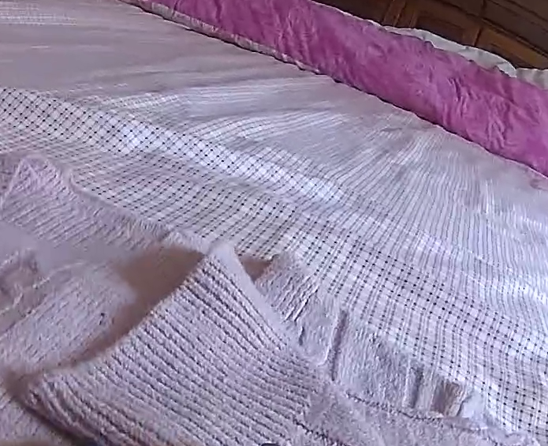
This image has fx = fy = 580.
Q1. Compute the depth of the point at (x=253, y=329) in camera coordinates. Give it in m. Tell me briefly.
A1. Maybe 0.21 m.

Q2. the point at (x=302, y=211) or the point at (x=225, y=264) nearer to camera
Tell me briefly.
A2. The point at (x=225, y=264) is closest.

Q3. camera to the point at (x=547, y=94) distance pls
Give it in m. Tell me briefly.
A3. 1.61 m or so.

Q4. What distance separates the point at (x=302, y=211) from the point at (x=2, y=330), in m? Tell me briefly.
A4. Estimated: 0.31 m.

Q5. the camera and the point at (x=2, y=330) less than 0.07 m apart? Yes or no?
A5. no

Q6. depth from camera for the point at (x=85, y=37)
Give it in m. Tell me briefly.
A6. About 0.95 m from the camera.

